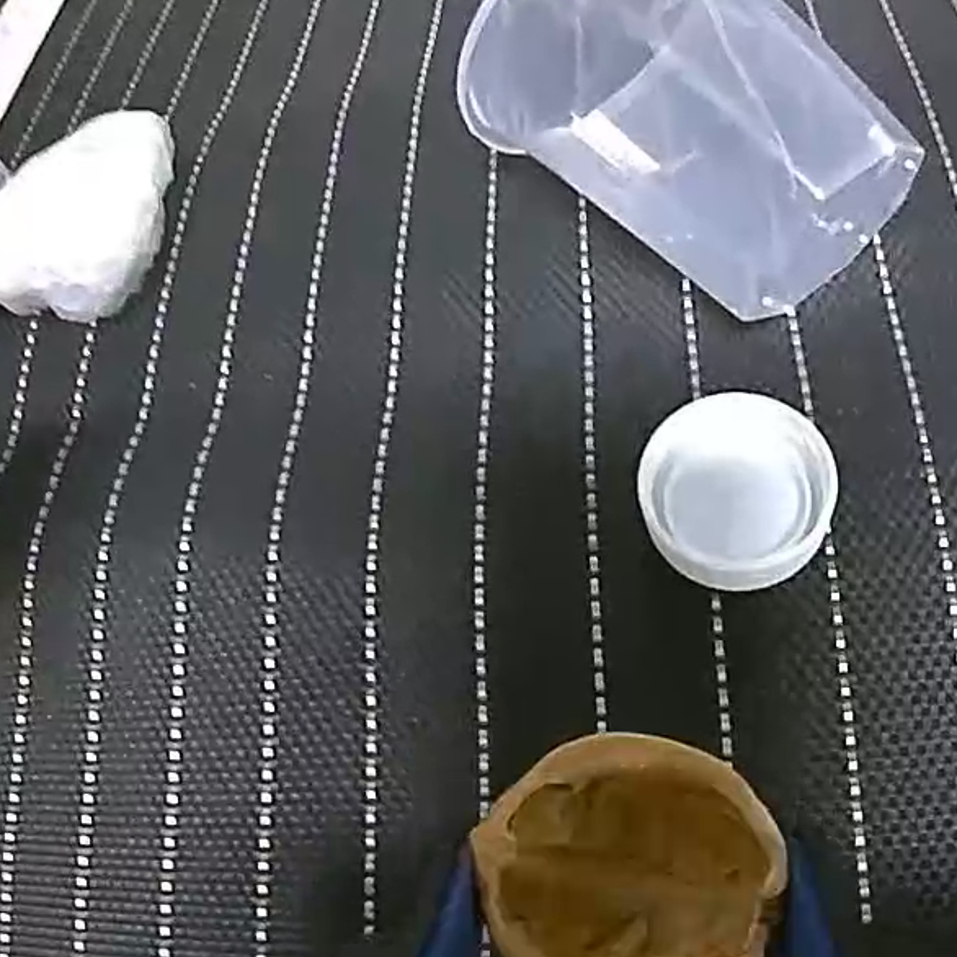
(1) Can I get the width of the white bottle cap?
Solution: 3.2 cm
